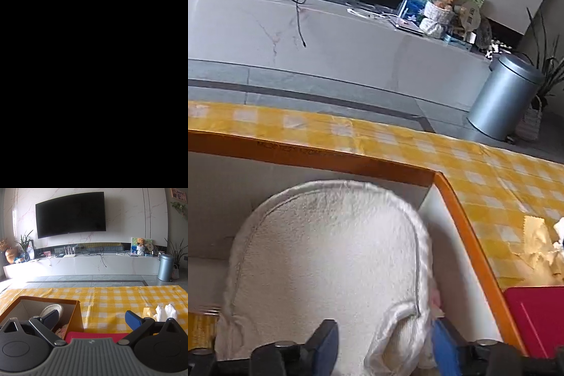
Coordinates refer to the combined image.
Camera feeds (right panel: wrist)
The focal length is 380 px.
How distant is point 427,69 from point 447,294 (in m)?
1.638

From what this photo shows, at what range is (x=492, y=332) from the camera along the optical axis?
184 mm

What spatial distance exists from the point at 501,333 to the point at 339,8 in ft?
5.427

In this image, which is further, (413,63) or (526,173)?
(413,63)

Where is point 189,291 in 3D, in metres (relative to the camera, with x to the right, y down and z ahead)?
(-0.135, 0.070, 0.242)

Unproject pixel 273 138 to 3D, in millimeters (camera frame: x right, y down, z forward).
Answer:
(-119, -59, 430)

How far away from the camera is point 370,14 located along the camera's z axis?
163.8cm

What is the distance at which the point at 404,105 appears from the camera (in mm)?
1702

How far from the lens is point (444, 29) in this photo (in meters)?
1.724

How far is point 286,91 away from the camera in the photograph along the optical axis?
1424 mm

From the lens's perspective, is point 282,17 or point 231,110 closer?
point 231,110

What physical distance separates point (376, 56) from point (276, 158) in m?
1.512

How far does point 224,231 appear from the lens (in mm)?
255

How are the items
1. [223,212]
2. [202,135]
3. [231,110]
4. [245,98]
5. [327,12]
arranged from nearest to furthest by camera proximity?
1. [202,135]
2. [223,212]
3. [231,110]
4. [245,98]
5. [327,12]

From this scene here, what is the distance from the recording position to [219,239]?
25.9cm

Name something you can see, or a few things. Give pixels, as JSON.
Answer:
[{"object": "white terry slipper", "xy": [330, 264]}]

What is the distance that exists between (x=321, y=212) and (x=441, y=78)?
168.6 centimetres

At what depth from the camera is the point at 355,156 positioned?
0.784ft
